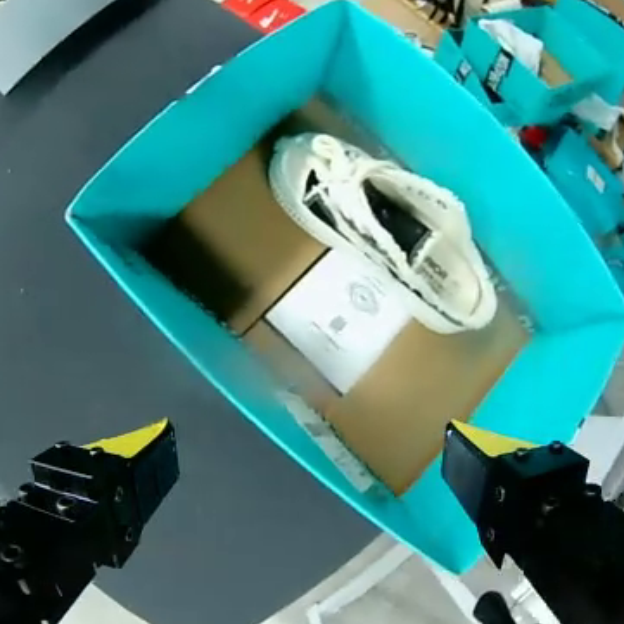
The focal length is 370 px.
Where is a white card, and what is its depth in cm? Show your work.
Location: (344, 312)
Opposite edges: (303, 279), (379, 355)
Size in the image = √((379 - 303)² + (355 - 279)²) = 107 px
Physical size ≈ 11.1 cm
Depth = focal length · physical size / size in the image = 370 · 11.1 / 107 = 38.4 cm
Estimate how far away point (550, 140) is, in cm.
114.2
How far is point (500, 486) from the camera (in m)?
0.075
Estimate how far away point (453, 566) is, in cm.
22.4
